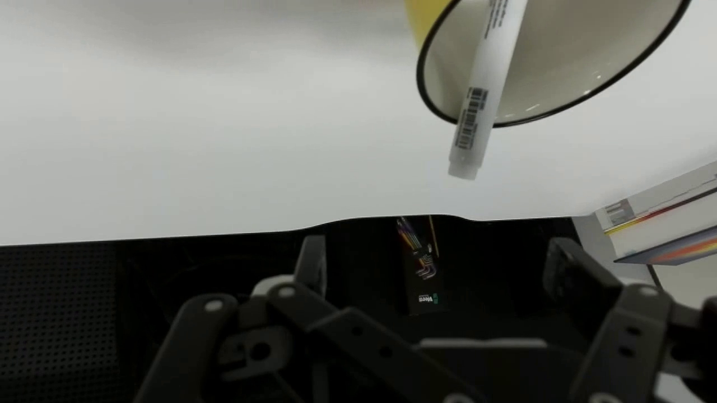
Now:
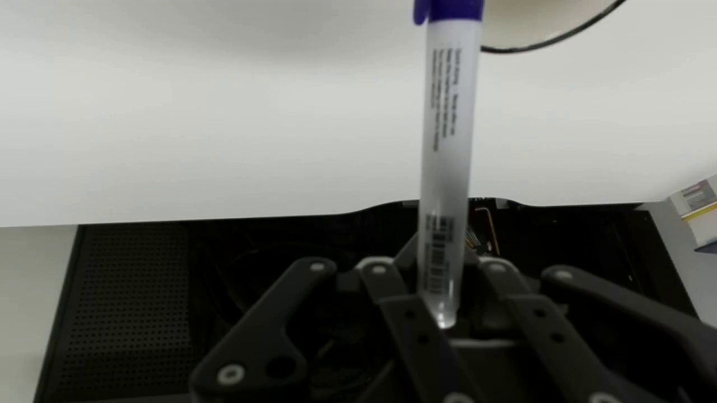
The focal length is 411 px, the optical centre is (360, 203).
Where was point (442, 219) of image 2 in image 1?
moved
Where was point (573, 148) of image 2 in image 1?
[518, 173]
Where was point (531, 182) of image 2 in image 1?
[477, 201]
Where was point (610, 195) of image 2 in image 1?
[545, 211]
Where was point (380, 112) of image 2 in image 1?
[337, 141]
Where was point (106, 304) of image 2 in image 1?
[13, 322]
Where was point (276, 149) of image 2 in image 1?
[222, 174]
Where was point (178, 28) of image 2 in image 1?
[112, 54]
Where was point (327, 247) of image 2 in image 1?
[270, 258]
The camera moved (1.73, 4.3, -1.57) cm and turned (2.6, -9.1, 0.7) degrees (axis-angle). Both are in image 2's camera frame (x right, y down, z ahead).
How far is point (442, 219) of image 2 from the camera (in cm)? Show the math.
In image 1: it moved, so can't triangulate
Estimated depth ≈ 12.5 cm
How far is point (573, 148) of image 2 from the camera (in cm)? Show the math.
In image 1: (518, 173)
Lens distortion: small
With the camera's turn undone = (518, 173) rotated by (-2.6, 9.1, -0.7) degrees = (598, 188)
Shift in y = 188 - 148 = 40 px
Pixels from centre = 188 - 203 = -15 px
Depth = (focal length × move down - pixels from centre × move ahead) / shift = (411 × 4.3 - (-15) × (-1.57)) / 40 = (1767.3 - 23.55) / 40 = 1743.75 / 40 = 43.6 cm
